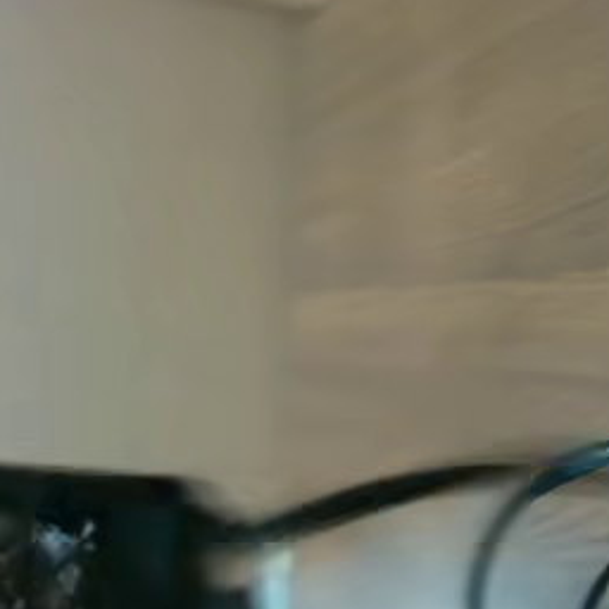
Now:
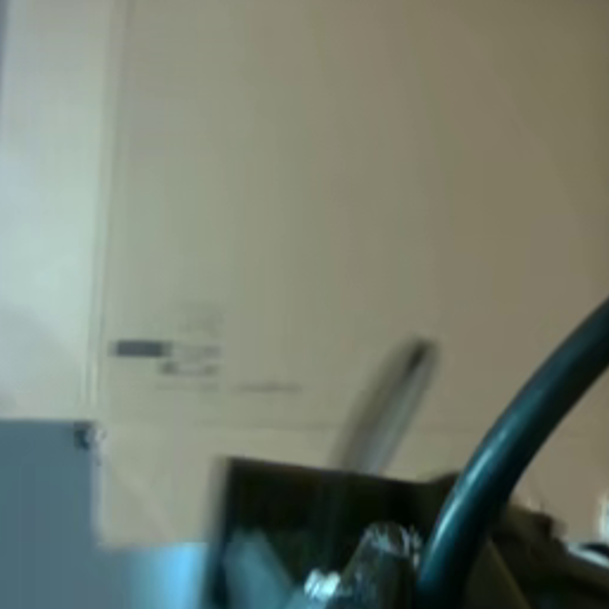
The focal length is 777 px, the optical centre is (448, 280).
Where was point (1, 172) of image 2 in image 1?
out of view
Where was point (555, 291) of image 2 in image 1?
[219, 307]
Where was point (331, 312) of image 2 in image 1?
out of view
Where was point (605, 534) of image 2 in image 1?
[276, 558]
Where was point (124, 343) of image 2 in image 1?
out of view
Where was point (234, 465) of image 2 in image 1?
on the gripper
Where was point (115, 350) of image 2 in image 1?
out of view
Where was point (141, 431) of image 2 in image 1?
out of view
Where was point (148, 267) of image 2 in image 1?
out of view
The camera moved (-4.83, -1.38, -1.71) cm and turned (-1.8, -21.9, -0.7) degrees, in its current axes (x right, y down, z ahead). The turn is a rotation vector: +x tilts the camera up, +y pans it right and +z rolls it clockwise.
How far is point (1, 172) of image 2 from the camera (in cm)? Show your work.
Same point in image 1: out of view, so can't triangulate
Depth by eye ~ 97.2 cm
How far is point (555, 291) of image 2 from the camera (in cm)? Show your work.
Same point in image 1: (219, 307)
Lens distortion: small
Corrected for the turn = (219, 307) rotated by (1.8, 21.9, 0.7) degrees = (522, 281)
Shift in x = 522 - 555 = -33 px
Pixels from centre = 522 - 448 = 74 px
Depth = (focal length * move right - pixels from centre * move ahead) / shift = (777 * (-4.83) - 74 * (-1.71)) / (-33) = (-3752.91 - (-126.54)) / (-33) = -3626.37 / (-33) = 109.9 cm
